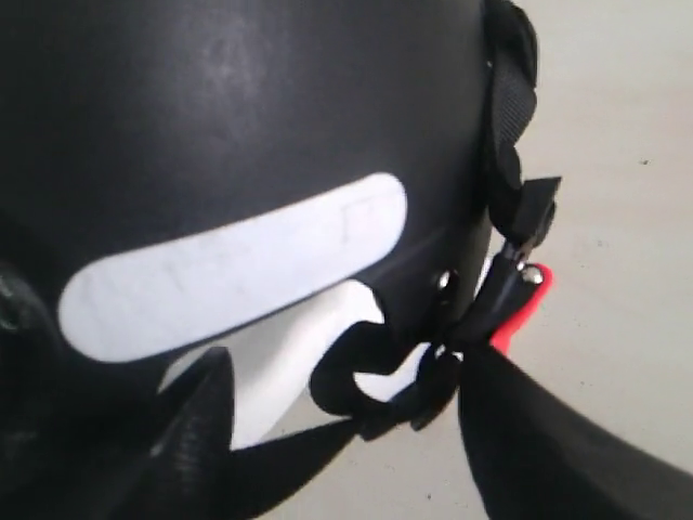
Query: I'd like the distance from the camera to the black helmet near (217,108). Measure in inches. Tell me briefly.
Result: I'd say 3.2 inches.
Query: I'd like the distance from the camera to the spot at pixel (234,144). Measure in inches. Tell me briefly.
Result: I'd say 3.3 inches.
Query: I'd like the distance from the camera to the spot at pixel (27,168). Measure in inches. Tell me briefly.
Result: I'd say 2.8 inches.
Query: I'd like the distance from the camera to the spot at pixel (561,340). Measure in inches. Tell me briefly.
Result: I'd say 14.4 inches.
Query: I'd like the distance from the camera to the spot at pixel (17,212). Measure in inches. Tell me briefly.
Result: I'd say 2.8 inches.
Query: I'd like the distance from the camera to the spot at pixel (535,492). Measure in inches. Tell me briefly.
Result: I'd say 3.2 inches.
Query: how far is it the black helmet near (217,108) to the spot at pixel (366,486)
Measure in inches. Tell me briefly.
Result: Estimated: 14.6 inches.
